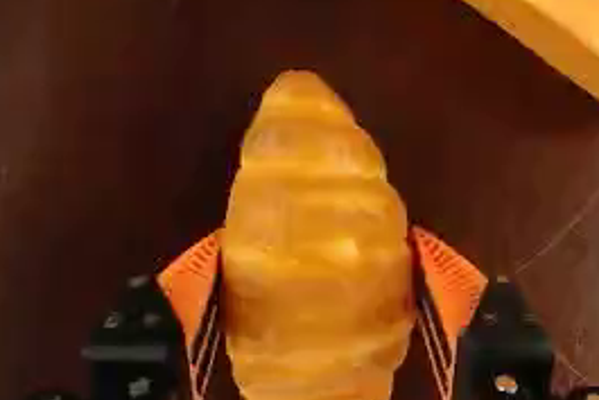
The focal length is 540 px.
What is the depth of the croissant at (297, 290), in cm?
16.3
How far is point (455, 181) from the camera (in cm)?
20.4
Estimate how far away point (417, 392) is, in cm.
20.2
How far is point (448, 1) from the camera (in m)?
0.205
